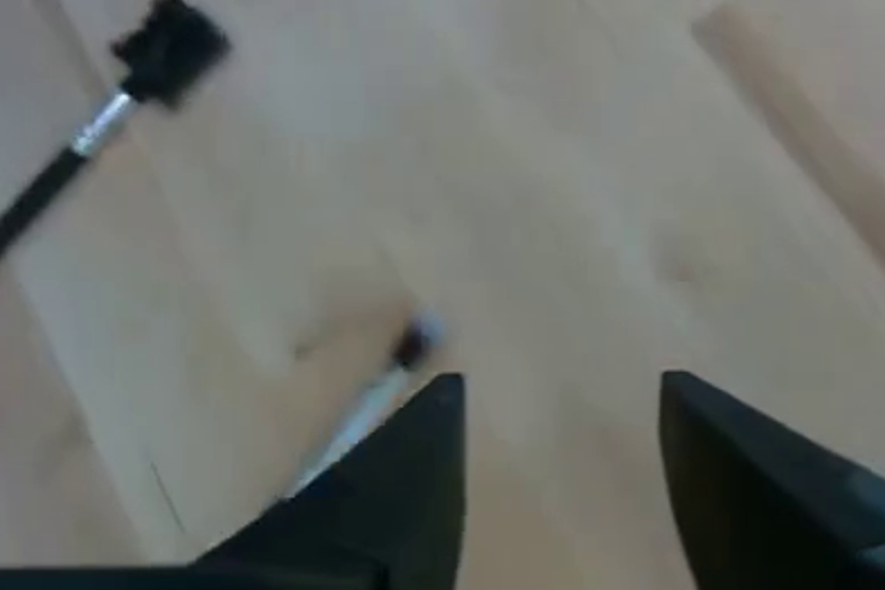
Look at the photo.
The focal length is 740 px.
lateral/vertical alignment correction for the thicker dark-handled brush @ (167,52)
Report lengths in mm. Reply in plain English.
Aiming the tool tip at the thicker dark-handled brush @ (167,52) without moving forward requires 100 millimetres left and 45 millimetres up.

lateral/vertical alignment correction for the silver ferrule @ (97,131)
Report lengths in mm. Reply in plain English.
Aiming the tool tip at the silver ferrule @ (97,131) without moving forward requires 121 millimetres left and 25 millimetres up.

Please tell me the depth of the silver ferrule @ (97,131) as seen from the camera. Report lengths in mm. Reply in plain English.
From the lens, the silver ferrule @ (97,131) is about 196 millimetres away.

